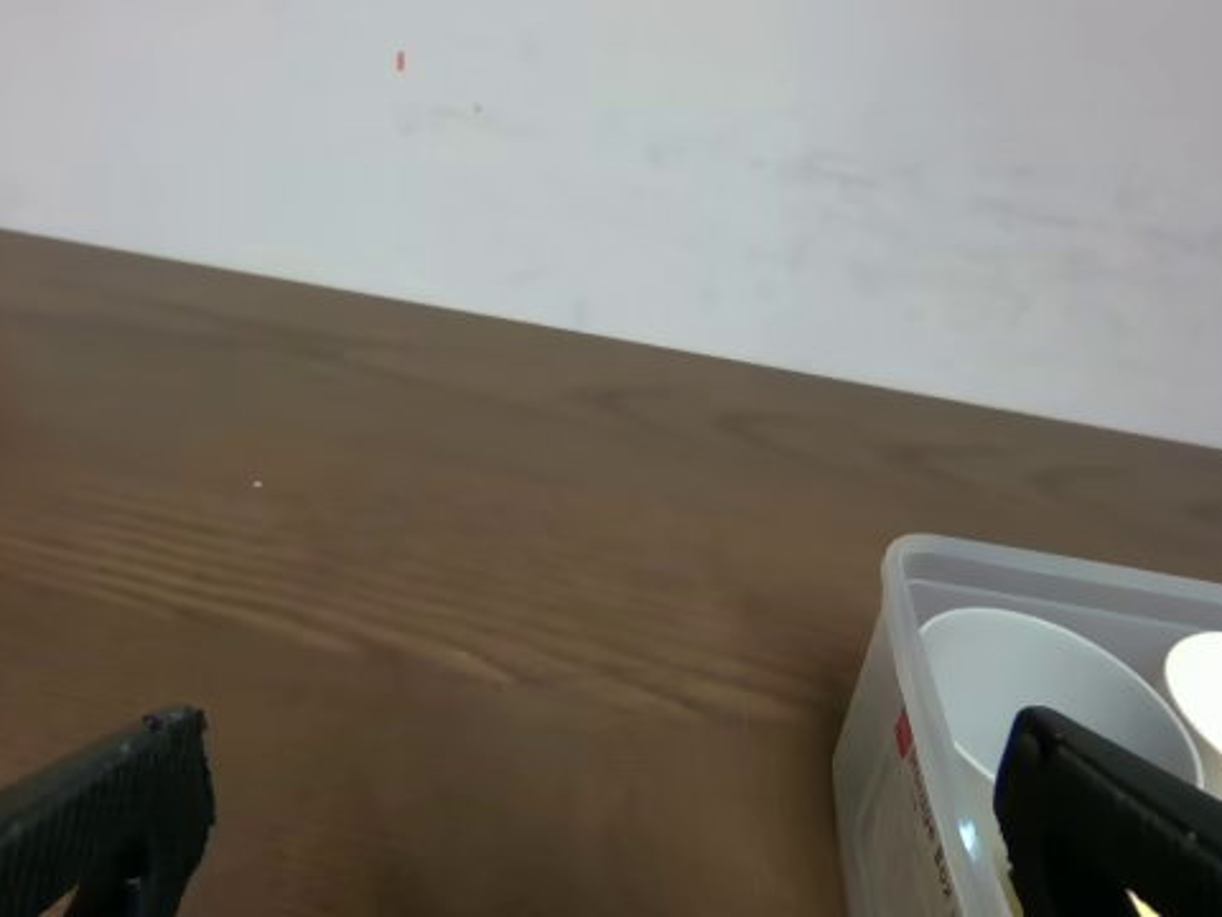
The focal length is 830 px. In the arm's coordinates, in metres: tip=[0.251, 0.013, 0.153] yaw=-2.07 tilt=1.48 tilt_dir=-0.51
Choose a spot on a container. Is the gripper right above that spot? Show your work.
Container: pixel (920, 869)
Where the gripper would land: below the image
Error right in the image ≈ 0.094 m
Error up in the image ≈ 0.053 m
Image right, in the arm's axes = (cos(yaw), sin(yaw)) = (cos(-2.07), sin(-2.07)) = (-0.479, -0.878)
Image up, in the arm's axes = (-sin(yaw), cos(yaw)) = (0.878, -0.479)
Move = error right * image right + error up * image up = 0.094 * (-0.479, -0.878) + 0.053 * (0.878, -0.479) = (0.002, -0.108) m
New position = tip + move = (0.251, 0.013) + (0.002, -0.108) = (0.253, -0.095) m
Length of the move = sqrt(0.002^2 + (-0.108)^2) = 0.108 m
Lined up (within 0.02 m)? 0.108 >= 0.02, so no
